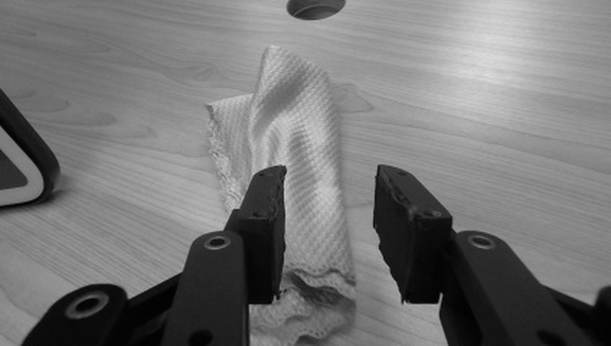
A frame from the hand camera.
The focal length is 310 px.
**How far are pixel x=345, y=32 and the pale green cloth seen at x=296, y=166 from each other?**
about 13.7 centimeters

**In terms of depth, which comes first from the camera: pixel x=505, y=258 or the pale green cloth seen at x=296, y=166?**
pixel x=505, y=258

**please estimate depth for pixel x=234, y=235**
about 6.9 centimeters

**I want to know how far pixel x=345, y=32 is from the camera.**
about 23.1 centimeters

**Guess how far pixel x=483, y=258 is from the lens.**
about 6.3 centimeters

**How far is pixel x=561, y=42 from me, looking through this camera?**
about 19.7 centimeters

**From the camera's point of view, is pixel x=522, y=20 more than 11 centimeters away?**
yes

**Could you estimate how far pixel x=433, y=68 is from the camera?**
about 20.2 centimeters

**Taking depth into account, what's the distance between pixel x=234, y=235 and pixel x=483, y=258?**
about 5.2 centimeters

